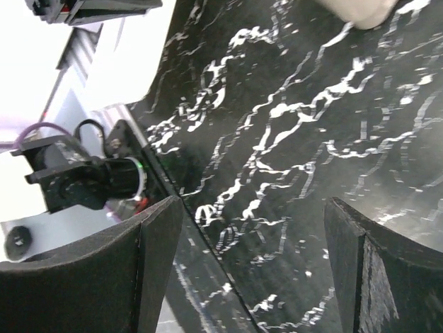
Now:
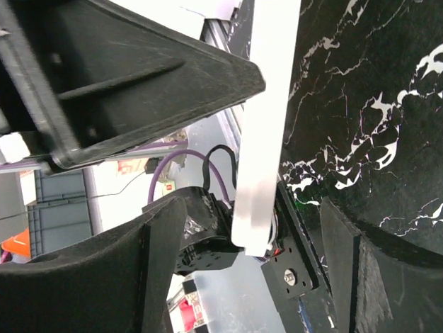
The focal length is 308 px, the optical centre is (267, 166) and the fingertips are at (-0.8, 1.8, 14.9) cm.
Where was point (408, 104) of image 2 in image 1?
[228, 64]
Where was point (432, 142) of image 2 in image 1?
[241, 82]
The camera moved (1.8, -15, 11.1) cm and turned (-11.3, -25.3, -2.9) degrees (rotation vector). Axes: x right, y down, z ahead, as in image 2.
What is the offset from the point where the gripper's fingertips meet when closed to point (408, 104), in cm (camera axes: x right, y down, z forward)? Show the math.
Same point in image 1: (228, 64)
Lens distortion: small
With the camera's turn undone = (228, 64) rotated by (11.3, 25.3, 2.9) degrees = (379, -16)
Shift in y = -16 − 104 = -120 px
Pixels from centre = -16 − 166 = -182 px
Depth = (focal length × move down − pixels from centre × move ahead) / shift = (308 × (-15) − (-182) × 11.1) / (-120) = (-4620 − (-2020.2)) / (-120) = -2599.8 / (-120) = 21.7 cm
Right of the camera = (x − centre x) × depth / focal length = (408 − 267) × 21.7 / 308 = 9.9 cm
Down from the camera = (y − centre y) × depth / focal length = (104 − 166) × 21.7 / 308 = -4.4 cm
Offset = (right, down, depth) − fingertips = (9.9, -4.4, 21.7) − (-0.8, 1.8, 14.9) = (10.7, -6.2, 6.8) cm
Would closing now pinch that exact spot? no
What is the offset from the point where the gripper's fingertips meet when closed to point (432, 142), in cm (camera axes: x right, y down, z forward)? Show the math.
Same point in image 1: (241, 82)
Lens distortion: small
With the camera's turn undone = (241, 82) rotated by (11.3, 25.3, 2.9) degrees = (393, 5)
Shift in y = 5 − 142 = -137 px
Pixels from centre = 5 − 166 = -161 px
Depth = (focal length × move down − pixels from centre × move ahead) / shift = (308 × (-15) − (-161) × 11.1) / (-137) = (-4620 − (-1787.1)) / (-137) = -2832.9 / (-137) = 20.7 cm
Right of the camera = (x − centre x) × depth / focal length = (432 − 267) × 20.7 / 308 = 11.1 cm
Down from the camera = (y − centre y) × depth / focal length = (142 − 166) × 20.7 / 308 = -1.6 cm
Offset = (right, down, depth) − fingertips = (11.1, -1.6, 20.7) − (-0.8, 1.8, 14.9) = (11.9, -3.4, 5.8) cm
Would closing now pinch that exact spot? no
